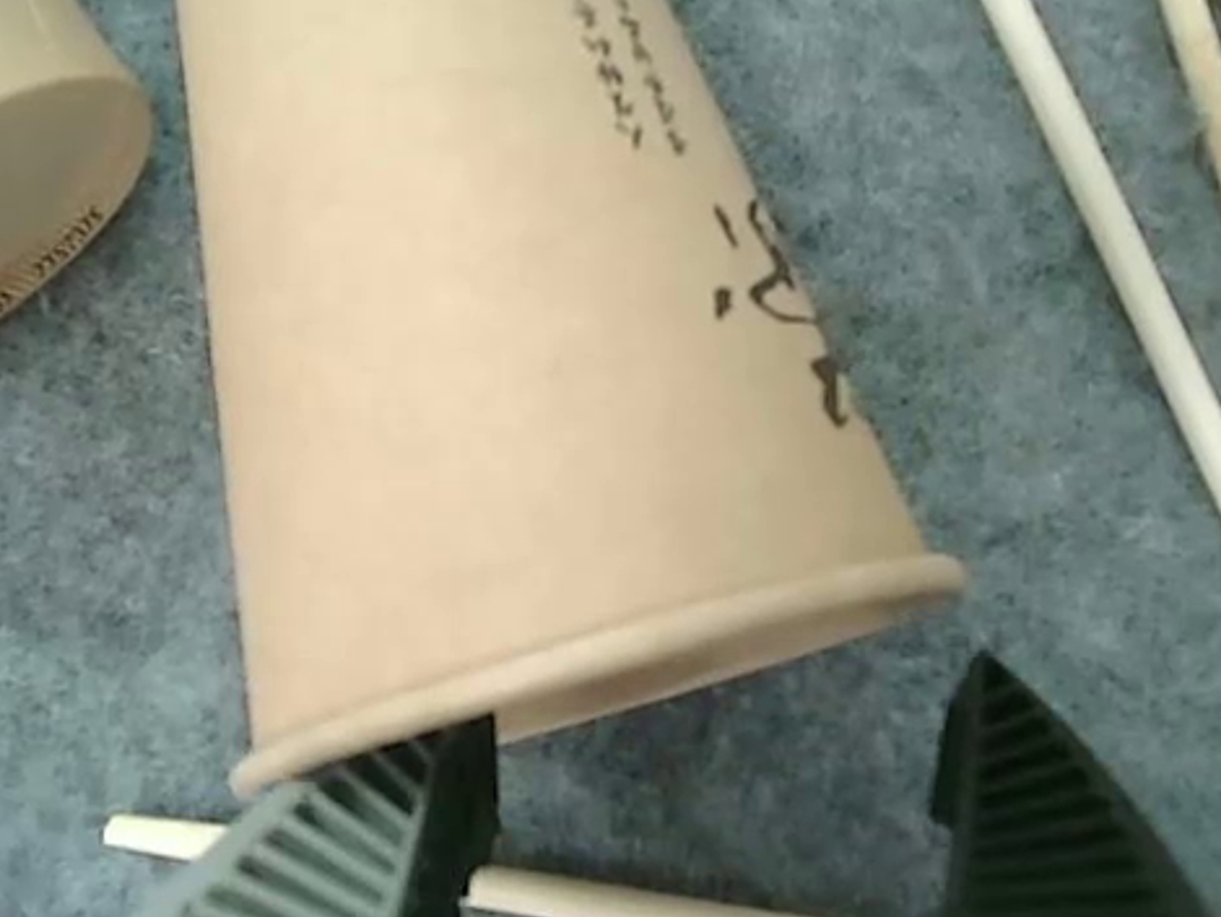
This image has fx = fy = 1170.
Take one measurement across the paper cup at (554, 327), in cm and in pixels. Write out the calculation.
True size ≈ 6.0 cm
Opposite edges: (215, 351), (811, 309)
Size in pixels = √((811 − 215)² + (351 − 309)²) = 597 px
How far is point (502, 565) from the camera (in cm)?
9.5
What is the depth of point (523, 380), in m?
0.10
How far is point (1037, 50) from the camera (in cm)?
16.9
